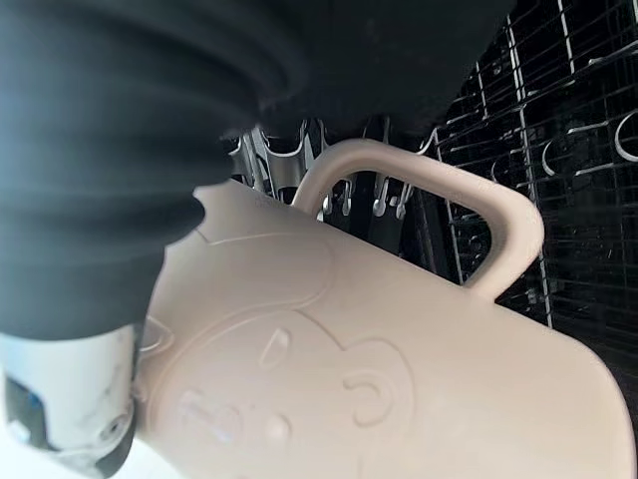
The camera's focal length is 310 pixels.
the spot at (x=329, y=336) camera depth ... 6.4 centimeters.
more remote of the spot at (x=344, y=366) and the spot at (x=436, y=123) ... The spot at (x=436, y=123).
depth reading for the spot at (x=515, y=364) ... 6.1 centimeters.
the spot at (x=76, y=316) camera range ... 4.5 centimeters.
